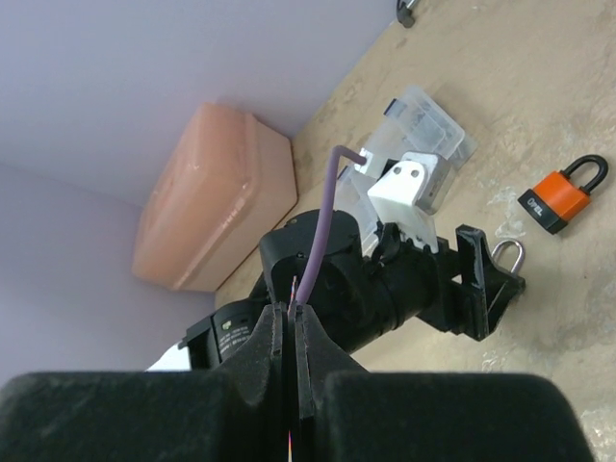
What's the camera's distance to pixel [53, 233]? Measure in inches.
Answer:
It's roughly 36.5in from the lens.
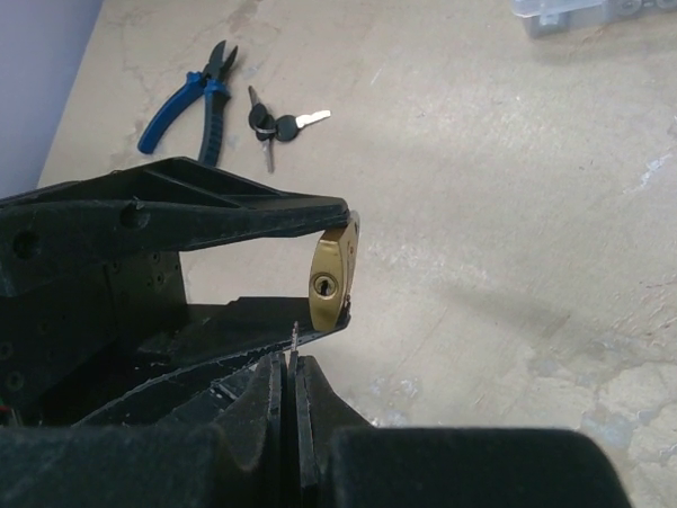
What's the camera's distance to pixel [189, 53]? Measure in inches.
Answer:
It's roughly 20.6in from the lens.
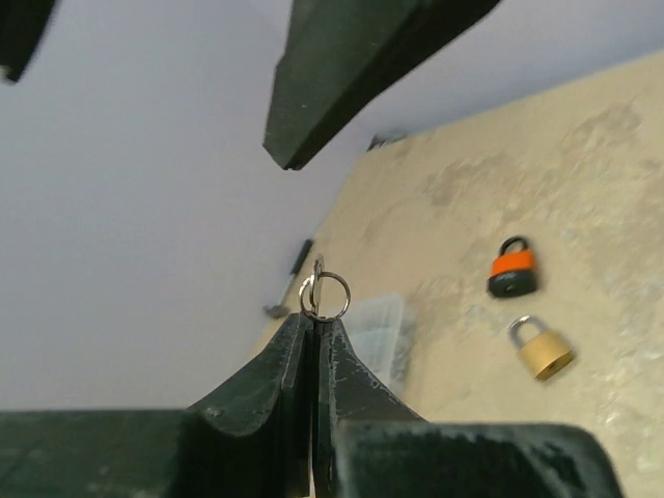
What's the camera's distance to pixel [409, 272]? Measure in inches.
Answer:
It's roughly 23.0in from the lens.
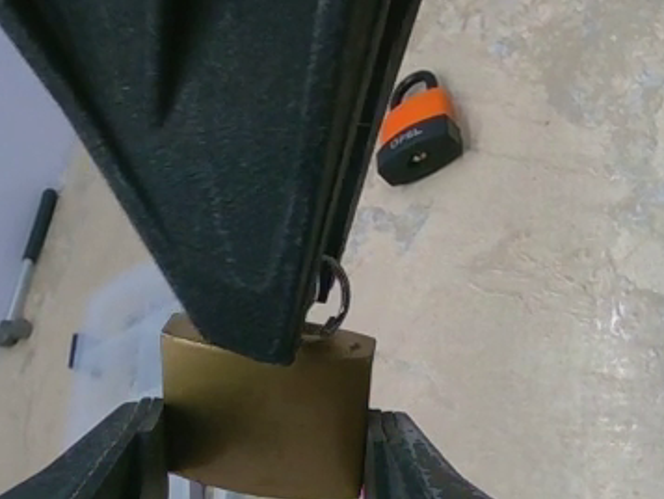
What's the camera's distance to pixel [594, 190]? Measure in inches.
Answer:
It's roughly 14.4in from the lens.
